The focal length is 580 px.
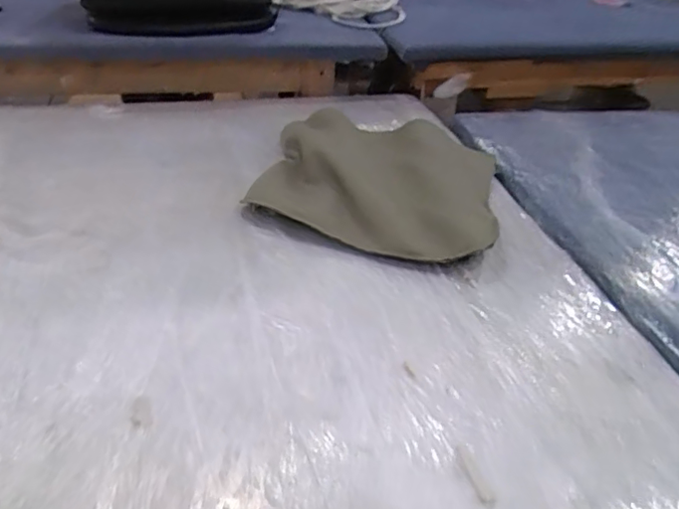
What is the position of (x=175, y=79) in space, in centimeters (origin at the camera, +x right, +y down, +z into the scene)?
(-41.9, -45.0, 149.2)

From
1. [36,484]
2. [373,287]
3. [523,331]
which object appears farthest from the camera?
[373,287]

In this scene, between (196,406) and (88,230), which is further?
(88,230)

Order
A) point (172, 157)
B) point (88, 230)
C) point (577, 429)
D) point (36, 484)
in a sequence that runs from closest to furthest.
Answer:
1. point (36, 484)
2. point (577, 429)
3. point (88, 230)
4. point (172, 157)

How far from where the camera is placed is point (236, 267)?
83.6 centimetres

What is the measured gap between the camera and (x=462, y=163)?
1.043 metres

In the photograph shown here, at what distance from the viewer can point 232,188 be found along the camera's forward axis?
41.60 inches

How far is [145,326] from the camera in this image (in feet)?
2.380

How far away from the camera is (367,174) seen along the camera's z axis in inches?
37.87

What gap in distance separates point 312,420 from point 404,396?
0.354ft

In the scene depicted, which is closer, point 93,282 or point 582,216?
point 93,282

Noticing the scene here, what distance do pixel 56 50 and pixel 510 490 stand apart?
151.1cm

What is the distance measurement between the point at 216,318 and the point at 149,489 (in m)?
0.249

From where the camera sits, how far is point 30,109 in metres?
1.334

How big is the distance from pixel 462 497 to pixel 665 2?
1.713 metres

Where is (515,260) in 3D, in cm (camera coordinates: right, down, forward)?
(26.4, 1.0, 87.6)

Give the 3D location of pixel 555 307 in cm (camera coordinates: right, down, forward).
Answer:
(27.8, 6.9, 75.3)

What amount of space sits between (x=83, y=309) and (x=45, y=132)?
672 mm

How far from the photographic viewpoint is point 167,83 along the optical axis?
149.0 centimetres

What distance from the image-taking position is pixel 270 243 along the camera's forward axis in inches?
35.35

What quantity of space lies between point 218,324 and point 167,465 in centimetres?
21.2

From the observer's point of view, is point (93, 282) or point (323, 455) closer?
point (323, 455)

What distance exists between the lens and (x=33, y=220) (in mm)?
895
